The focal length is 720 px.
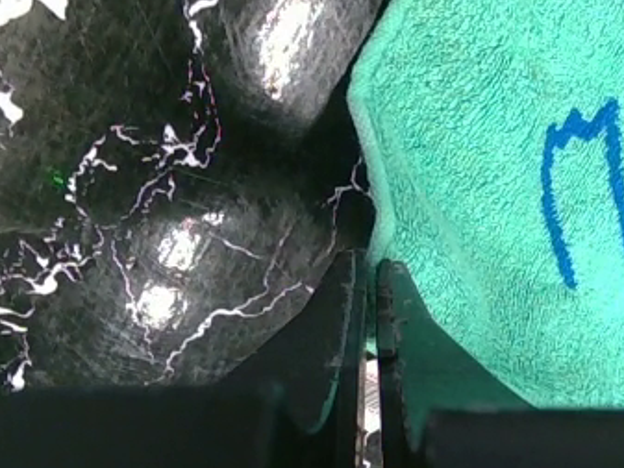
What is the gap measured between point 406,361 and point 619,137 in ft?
0.470

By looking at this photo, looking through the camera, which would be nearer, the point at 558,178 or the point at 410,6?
the point at 410,6

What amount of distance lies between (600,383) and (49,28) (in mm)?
197

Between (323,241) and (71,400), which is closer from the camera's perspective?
(71,400)

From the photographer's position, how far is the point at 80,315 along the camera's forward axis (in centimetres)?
18.7

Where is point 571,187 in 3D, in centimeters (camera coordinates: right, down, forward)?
(7.6, -1.3, 20.4)

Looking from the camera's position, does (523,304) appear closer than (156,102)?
No

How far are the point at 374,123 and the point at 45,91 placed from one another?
0.251 ft

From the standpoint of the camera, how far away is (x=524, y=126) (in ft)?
0.630

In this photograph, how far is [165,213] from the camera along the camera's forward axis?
18.1 centimetres

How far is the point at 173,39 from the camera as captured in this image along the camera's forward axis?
0.540 feet

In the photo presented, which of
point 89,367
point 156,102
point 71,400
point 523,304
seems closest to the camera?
point 71,400

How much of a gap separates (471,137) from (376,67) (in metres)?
0.034

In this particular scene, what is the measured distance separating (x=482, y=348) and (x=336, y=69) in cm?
10.0

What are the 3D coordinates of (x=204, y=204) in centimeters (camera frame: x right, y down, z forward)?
(-2.6, -0.8, 18.2)

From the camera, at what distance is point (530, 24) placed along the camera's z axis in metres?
0.180

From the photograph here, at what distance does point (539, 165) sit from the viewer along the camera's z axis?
0.650 ft

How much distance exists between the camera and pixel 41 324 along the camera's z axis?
0.608ft

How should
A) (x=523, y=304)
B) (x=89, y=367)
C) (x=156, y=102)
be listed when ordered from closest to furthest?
(x=156, y=102) → (x=89, y=367) → (x=523, y=304)

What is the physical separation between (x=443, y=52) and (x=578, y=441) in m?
0.151

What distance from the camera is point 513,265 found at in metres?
0.210

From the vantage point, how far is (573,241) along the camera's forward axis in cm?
21.1

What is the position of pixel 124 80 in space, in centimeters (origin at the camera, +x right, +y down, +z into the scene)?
(-4.2, -3.5, 16.6)
